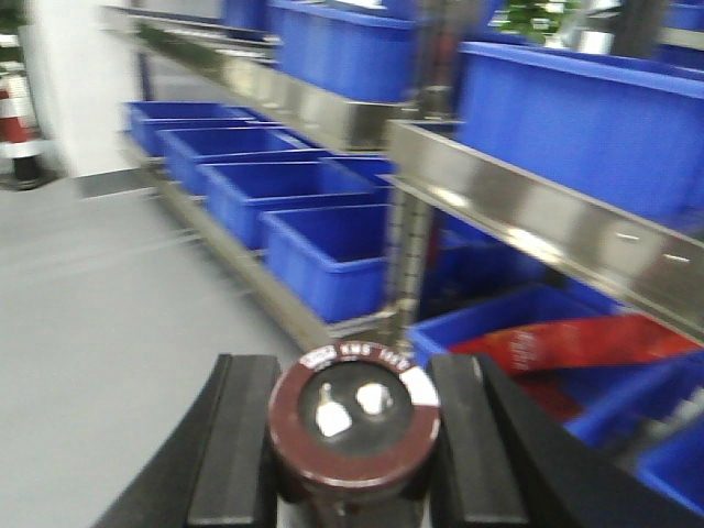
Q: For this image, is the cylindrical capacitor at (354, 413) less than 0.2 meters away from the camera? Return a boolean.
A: true
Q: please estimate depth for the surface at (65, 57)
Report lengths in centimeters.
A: About 233.5 centimeters from the camera.
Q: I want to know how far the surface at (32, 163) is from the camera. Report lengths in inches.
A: Around 104.3 inches.
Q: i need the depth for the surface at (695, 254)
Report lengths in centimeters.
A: I'd say 57.1 centimeters.
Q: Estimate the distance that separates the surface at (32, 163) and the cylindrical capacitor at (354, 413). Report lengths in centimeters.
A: Somewhere around 300.2 centimeters.
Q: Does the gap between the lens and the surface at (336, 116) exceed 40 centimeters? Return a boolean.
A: true
